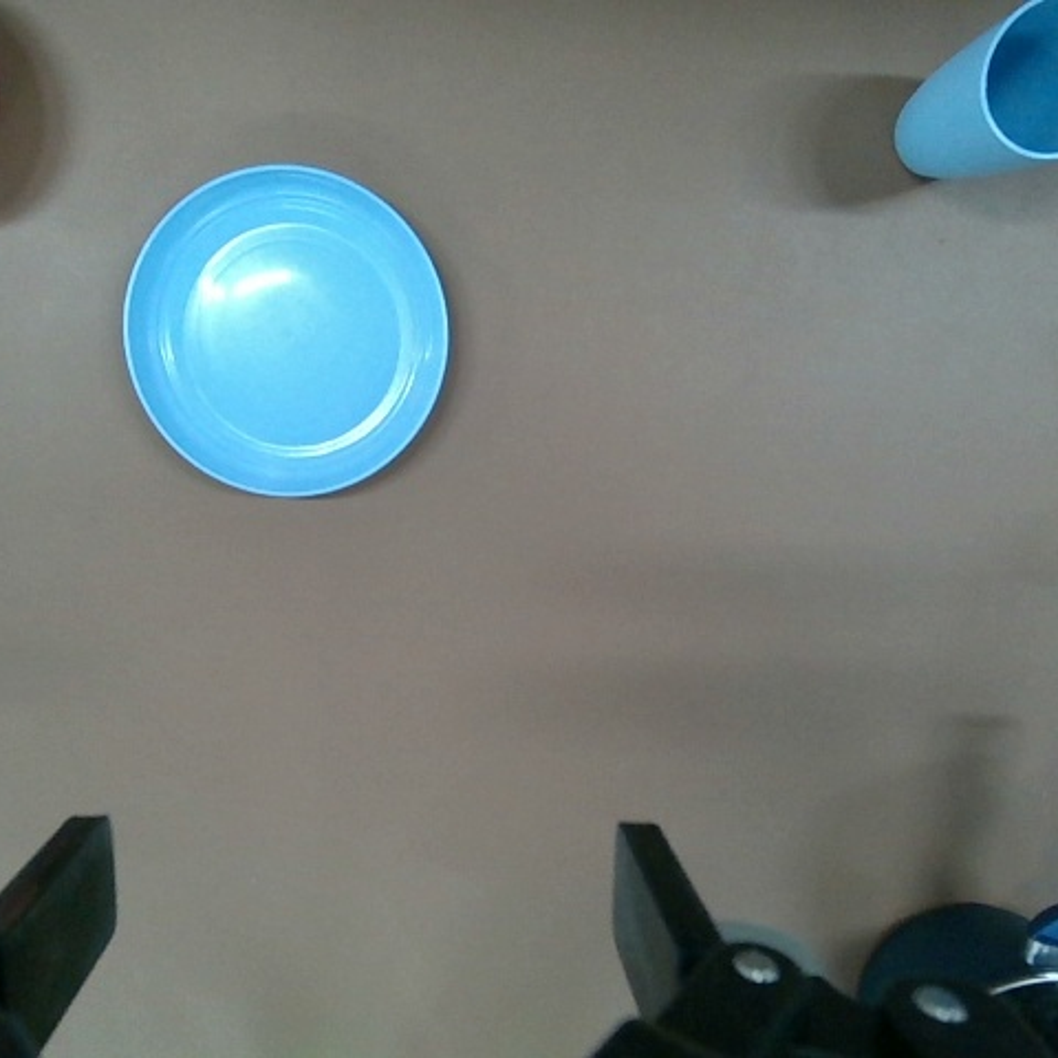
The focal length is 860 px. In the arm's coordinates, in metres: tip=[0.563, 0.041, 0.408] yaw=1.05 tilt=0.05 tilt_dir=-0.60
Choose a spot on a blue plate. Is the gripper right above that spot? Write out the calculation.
Blue plate: at (283, 303)
Spot straight below the gripper: (408, 521)
Offset right in the image ~ -0.076 m
Offset up in the image ~ 0.141 m
Image right, in the arm's axes = (cos(yaw), sin(yaw)) = (cos(1.05), sin(1.05)) = (0.498, 0.867)
Image up, in the arm's axes = (-sin(yaw), cos(yaw)) = (-0.867, 0.498)
Move = offset right * image right + offset up * image up = -0.076 * (0.498, 0.867) + 0.141 * (-0.867, 0.498) = (-0.160, 0.004) m
New position = tip + move = (0.563, 0.041) + (-0.160, 0.004) = (0.403, 0.045) m
Length of the move = sqrt((-0.160)**2 + 0.004**2) = 0.160 m
Lined up (within 0.02 m)? 0.160 >= 0.02, so no
